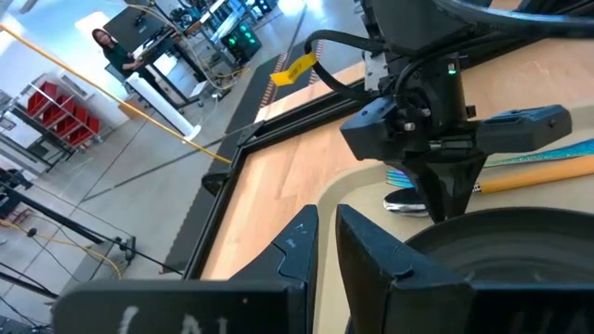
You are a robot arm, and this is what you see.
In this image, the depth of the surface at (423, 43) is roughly 0.19 m.
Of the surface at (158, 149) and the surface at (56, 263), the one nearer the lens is the surface at (56, 263).
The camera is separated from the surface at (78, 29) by 4.91 m.
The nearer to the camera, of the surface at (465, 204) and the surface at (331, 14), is the surface at (465, 204).
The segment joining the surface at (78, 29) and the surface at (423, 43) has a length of 6.42 m.
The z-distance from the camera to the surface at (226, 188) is 0.59 m.
